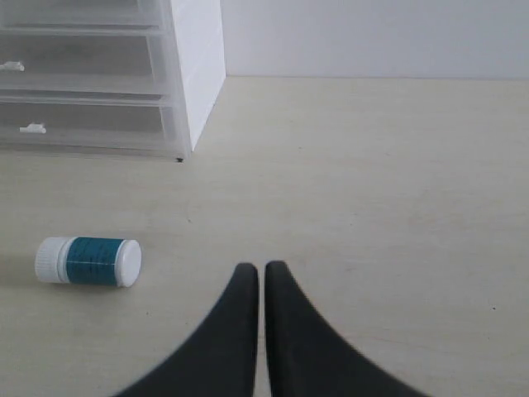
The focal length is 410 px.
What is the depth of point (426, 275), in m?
0.332
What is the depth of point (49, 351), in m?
0.286
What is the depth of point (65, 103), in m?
0.453
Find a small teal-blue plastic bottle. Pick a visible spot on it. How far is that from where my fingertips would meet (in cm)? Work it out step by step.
Where the fingertips would meet: pixel (261, 289), depth ~ 12.0 cm
Small teal-blue plastic bottle: pixel (88, 262), depth ~ 31.0 cm
Forward = object depth - fingertip depth = 31.0 - 12.0 = 19.0 cm
Right of the fingertips ~ -13.2 cm
Down from the fingertips ~ 2.9 cm
Distance = sqrt(forward**2 + right**2 + down**2) = sqrt(19.0**2 + (-13.2)**2 + 2.9**2) = 23.3 cm
